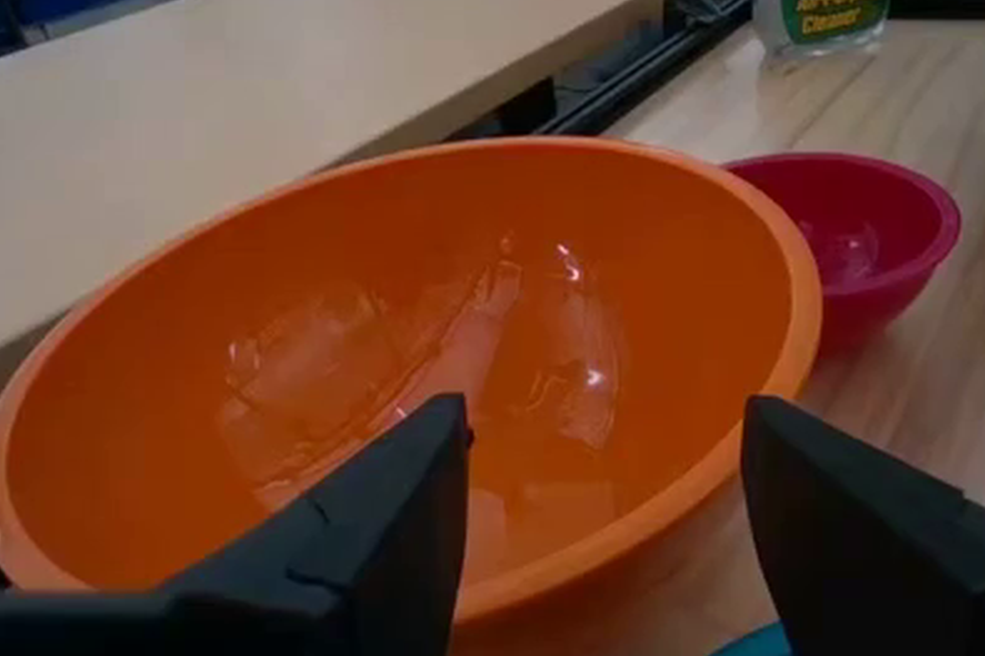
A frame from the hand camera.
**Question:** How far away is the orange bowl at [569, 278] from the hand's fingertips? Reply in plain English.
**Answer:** Measured at the fingertips, my distance to the orange bowl is 0.192 metres.

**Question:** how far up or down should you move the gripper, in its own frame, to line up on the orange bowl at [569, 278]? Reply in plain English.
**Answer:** The up/down move of the end effector in its own frame that lines it up with the orange bowl at [569, 278] is 0.040 metres down.

